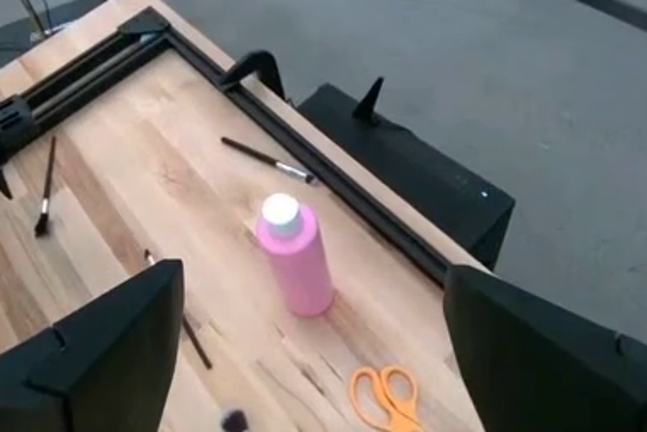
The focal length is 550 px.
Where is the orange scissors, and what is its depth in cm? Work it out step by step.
Position in the image: (396, 405)
Opposite edges: (358, 414), (414, 402)
Size in pixels = √((414 - 358)² + (414 - 402)²) = 57 px
Physical size ≈ 4.9 cm
Depth = focal length × physical size / size in pixels = 550 × 4.9 / 57 = 47.3 cm
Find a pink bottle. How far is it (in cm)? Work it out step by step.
Position in the image: (287, 227)
Opposite edges: (272, 265), (322, 243)
Size in pixels = √((322 - 272)² + (265 - 243)²) = 55 px
Physical size ≈ 4.4 cm
Depth = focal length × physical size / size in pixels = 550 × 4.4 / 55 = 44.0 cm
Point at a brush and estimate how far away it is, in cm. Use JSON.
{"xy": [235, 424], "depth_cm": 48.4}
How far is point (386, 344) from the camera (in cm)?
50.5
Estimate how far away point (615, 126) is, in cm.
158.8
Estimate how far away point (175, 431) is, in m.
0.500
